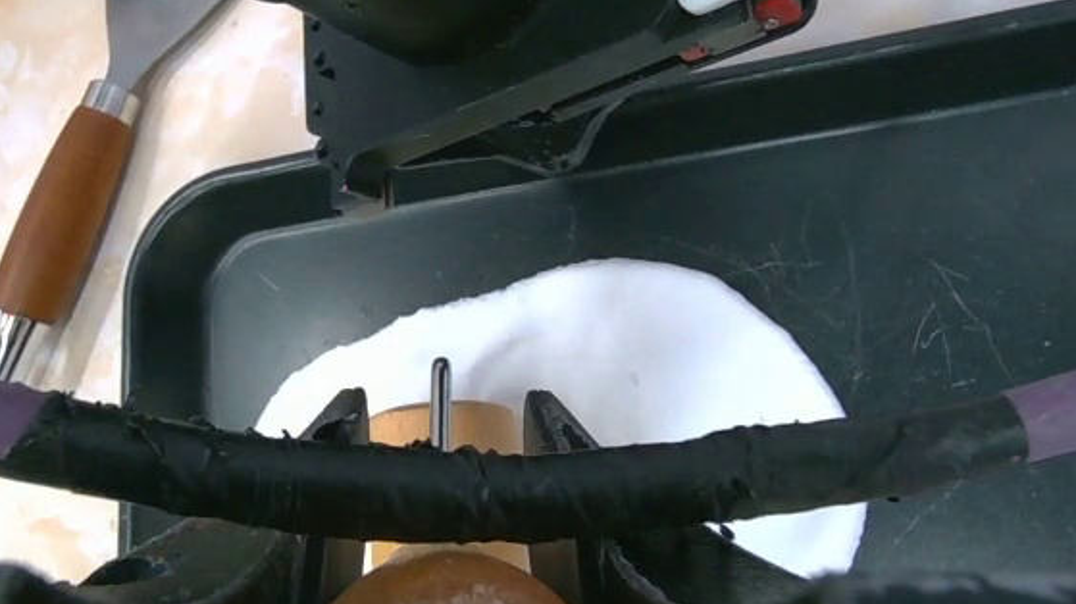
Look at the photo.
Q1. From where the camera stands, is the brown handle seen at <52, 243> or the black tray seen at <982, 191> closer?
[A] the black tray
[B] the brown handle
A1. A

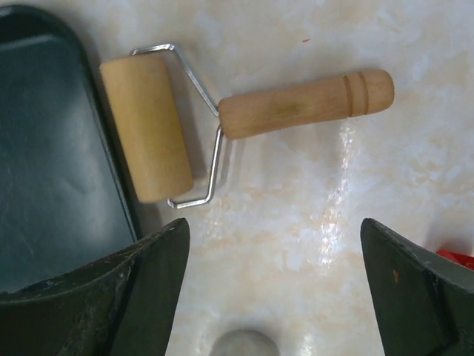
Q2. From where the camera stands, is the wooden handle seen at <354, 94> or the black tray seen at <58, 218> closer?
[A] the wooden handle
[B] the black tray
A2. A

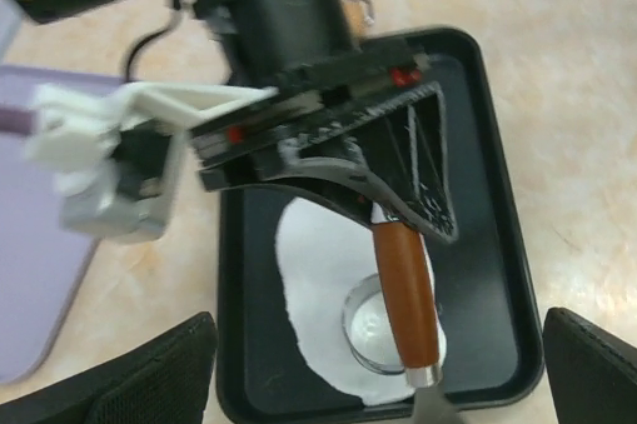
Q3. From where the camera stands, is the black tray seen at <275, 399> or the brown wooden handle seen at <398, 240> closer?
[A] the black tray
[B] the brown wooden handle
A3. B

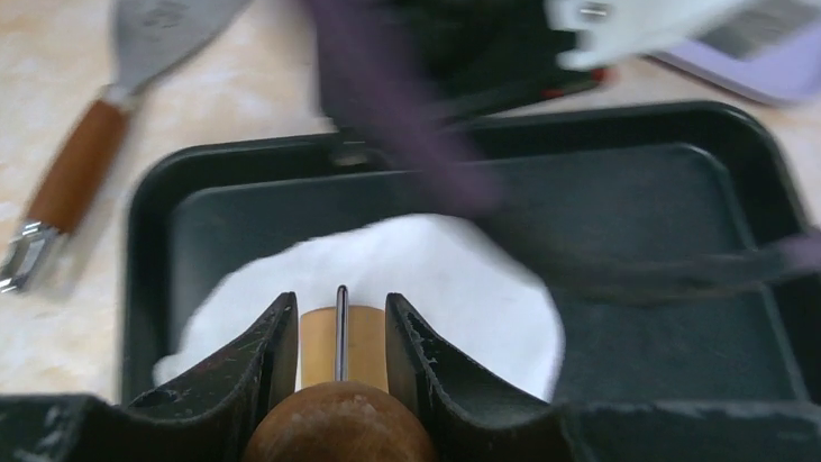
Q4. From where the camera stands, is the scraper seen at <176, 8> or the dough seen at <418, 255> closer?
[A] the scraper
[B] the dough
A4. B

